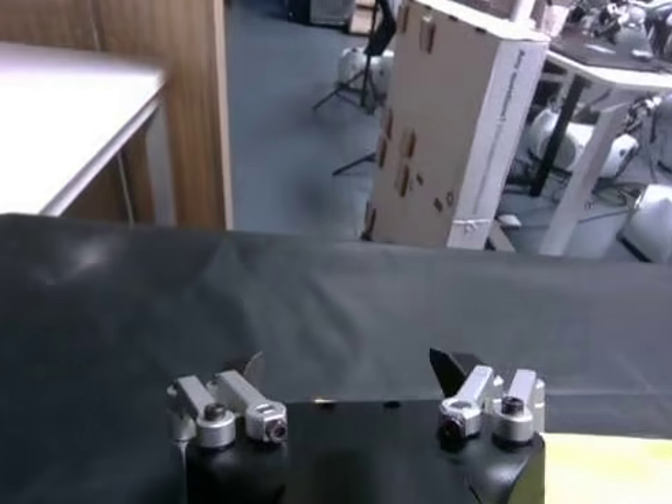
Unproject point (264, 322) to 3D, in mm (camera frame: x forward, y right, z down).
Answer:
(313, -50, 49)

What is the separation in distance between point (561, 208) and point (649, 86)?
46.3cm

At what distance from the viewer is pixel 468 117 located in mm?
1028

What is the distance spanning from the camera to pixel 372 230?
1829mm

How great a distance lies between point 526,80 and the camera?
0.939 m

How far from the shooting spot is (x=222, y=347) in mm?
292

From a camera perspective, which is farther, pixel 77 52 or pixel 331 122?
pixel 331 122

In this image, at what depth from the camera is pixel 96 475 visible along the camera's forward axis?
21.8 cm

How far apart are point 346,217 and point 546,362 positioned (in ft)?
5.710

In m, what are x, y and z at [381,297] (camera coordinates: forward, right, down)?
(0.348, 0.035, 0.035)

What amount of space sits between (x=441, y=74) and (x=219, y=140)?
2.046 ft

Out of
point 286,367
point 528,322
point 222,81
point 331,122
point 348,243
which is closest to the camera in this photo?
point 286,367

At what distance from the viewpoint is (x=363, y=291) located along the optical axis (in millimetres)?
351

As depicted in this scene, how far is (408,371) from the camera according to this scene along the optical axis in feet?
0.961

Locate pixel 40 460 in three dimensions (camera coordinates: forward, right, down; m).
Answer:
(0.221, -0.148, 0.104)

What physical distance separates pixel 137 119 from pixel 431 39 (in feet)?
2.708

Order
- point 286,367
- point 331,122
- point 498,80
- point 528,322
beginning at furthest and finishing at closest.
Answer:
point 331,122
point 498,80
point 528,322
point 286,367

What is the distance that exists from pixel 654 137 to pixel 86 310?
13.130 feet

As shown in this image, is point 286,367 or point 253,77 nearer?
point 286,367

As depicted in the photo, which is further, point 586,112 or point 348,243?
point 586,112

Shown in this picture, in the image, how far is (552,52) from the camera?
1.300 meters

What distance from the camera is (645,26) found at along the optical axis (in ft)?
7.271

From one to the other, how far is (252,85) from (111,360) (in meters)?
3.400
